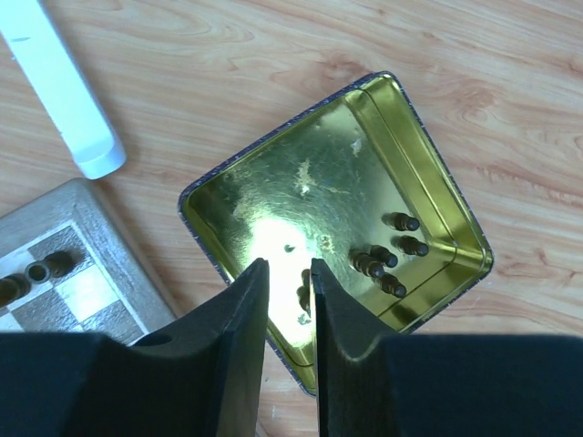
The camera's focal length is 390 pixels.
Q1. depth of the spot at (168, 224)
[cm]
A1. approximately 29.7 cm

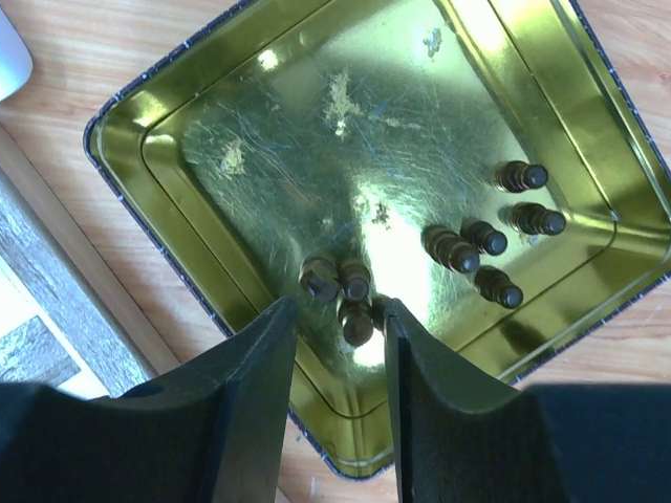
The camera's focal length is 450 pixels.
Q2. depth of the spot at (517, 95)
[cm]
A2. approximately 20.5 cm

